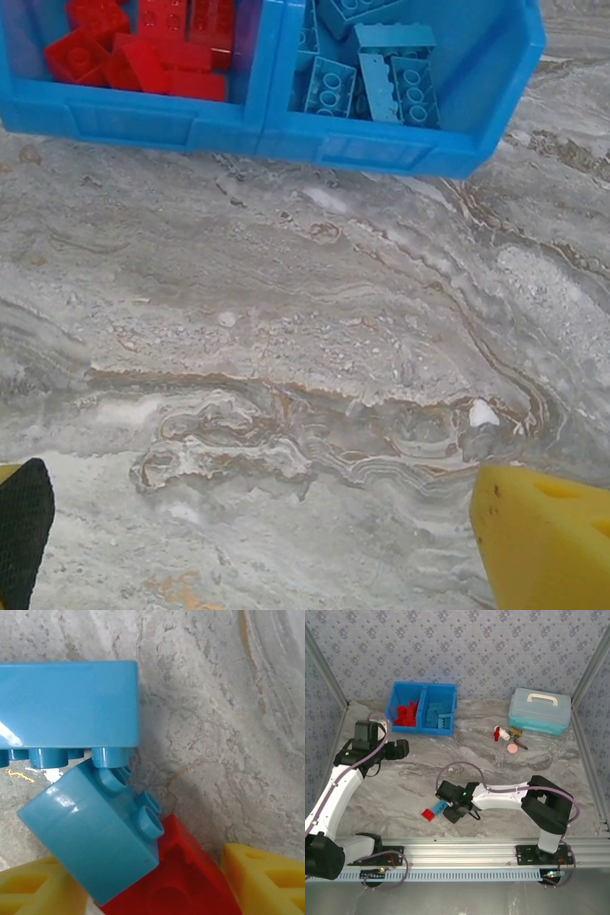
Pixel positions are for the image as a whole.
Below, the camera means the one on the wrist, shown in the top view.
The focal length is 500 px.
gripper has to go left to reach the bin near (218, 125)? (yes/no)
Yes.
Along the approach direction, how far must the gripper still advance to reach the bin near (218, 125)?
9.5 inches.
